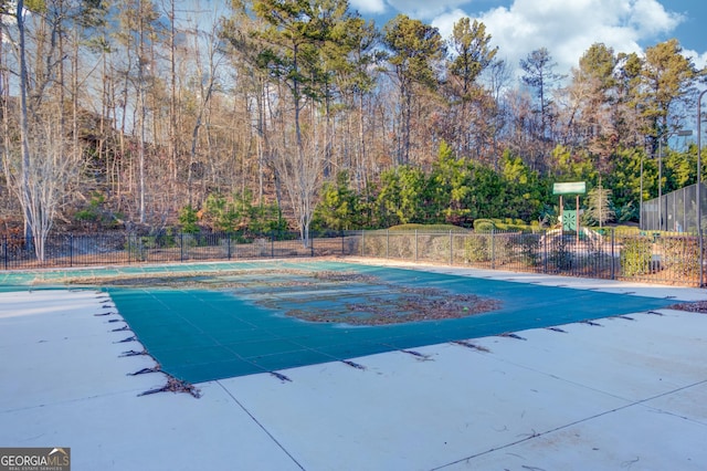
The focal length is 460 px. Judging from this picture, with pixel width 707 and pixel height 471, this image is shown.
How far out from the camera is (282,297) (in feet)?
31.6

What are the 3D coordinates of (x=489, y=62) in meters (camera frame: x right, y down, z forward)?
(10.21, -12.94, 34.50)

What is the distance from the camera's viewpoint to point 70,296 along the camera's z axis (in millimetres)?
9945

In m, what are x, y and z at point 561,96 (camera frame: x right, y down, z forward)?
(18.12, -12.07, 40.12)

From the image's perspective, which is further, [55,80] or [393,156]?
[393,156]

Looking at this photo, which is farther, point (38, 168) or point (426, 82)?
point (426, 82)

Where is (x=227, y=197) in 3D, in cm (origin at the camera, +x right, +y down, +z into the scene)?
(-795, -240, 2898)

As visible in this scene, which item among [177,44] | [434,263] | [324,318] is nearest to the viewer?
[324,318]

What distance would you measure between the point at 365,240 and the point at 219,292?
1227 cm

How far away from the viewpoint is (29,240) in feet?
62.7

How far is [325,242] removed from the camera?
77.8 ft

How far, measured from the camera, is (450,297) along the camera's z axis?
9531 millimetres

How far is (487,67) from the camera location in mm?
37156

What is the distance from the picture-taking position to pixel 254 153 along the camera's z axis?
1406 inches

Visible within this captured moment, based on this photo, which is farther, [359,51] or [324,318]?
[359,51]

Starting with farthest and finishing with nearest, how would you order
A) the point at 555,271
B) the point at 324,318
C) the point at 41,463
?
the point at 555,271 → the point at 324,318 → the point at 41,463

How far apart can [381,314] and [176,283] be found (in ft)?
22.8

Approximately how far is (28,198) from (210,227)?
323 inches

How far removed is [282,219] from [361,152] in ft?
28.9

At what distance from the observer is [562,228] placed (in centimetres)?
2458

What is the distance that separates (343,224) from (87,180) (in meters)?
12.7

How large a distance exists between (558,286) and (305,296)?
242 inches

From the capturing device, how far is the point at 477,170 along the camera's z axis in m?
29.5
